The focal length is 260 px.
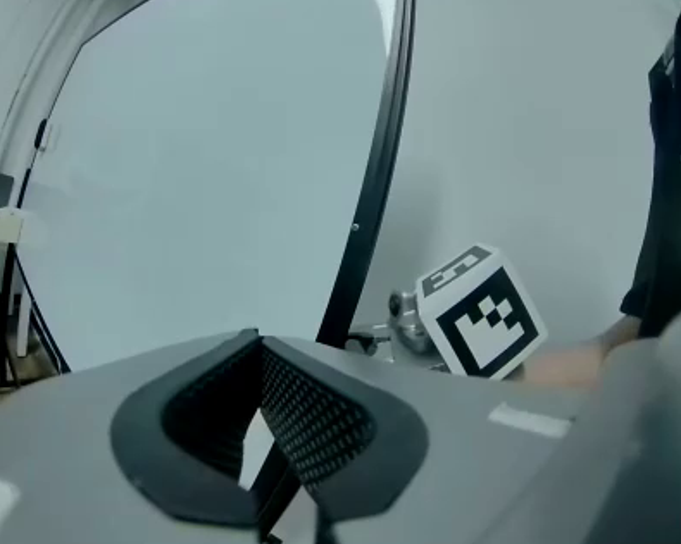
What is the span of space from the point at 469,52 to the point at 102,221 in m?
1.02

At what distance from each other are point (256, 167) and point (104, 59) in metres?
0.76

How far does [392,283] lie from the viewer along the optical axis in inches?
24.81

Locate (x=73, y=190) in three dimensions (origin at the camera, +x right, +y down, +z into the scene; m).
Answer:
(-0.662, -0.175, 0.407)

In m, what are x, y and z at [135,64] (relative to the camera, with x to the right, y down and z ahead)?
(-0.470, -0.492, 0.360)

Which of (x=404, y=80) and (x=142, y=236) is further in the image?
(x=142, y=236)

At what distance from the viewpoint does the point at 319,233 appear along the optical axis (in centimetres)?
29.8

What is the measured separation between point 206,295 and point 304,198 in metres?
0.19

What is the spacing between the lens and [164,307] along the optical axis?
0.35 metres

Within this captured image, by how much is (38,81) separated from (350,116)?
226.2 cm

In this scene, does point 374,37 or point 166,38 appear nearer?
point 374,37

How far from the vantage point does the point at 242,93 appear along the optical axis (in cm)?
31.1

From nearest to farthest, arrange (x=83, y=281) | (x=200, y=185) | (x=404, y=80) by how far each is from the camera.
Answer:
(x=404, y=80), (x=200, y=185), (x=83, y=281)

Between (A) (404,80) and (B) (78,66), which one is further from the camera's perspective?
(B) (78,66)

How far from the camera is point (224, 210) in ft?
1.05

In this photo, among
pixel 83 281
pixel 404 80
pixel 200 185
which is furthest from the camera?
pixel 83 281

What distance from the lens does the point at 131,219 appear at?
1.181 ft

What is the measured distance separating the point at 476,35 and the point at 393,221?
0.60 meters

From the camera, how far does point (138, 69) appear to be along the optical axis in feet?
1.17

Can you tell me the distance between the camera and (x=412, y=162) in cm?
61.0

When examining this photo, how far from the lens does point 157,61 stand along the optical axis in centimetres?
34.4

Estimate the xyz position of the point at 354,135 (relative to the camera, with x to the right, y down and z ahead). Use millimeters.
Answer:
(23, -159, 286)

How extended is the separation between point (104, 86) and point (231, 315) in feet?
2.39
